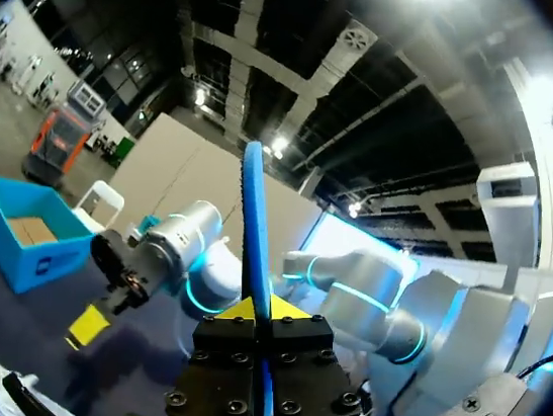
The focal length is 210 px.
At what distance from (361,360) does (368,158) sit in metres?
5.838

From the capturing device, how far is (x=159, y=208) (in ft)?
6.880

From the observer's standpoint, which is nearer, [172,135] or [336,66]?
[172,135]

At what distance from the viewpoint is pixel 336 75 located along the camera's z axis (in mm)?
4496

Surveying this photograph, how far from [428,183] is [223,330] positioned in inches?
283.45

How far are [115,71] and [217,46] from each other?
12.486ft

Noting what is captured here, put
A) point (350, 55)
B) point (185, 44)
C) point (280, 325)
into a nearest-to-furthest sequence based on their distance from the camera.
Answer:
point (280, 325)
point (350, 55)
point (185, 44)

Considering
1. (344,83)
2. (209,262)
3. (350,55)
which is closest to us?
(209,262)

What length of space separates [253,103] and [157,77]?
4.423 meters

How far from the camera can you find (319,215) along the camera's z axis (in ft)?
7.305

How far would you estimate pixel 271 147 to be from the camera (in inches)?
328.22

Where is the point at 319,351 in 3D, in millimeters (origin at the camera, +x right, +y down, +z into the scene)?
(18, 57, 70)

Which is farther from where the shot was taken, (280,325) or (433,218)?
(433,218)

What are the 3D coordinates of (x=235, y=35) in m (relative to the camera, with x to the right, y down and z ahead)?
(-1.123, -5.031, 4.655)

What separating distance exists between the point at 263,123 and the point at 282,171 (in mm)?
2146

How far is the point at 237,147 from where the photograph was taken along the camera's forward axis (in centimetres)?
900.4

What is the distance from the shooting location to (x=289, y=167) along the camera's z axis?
881.4 cm

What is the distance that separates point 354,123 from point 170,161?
17.084 ft

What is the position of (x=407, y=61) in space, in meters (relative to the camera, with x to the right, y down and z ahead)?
(2.968, -3.268, 3.236)

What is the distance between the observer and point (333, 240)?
76.57 inches

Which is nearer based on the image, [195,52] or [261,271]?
[261,271]

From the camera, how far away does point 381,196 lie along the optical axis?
725.3 cm

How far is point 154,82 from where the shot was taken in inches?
263.57
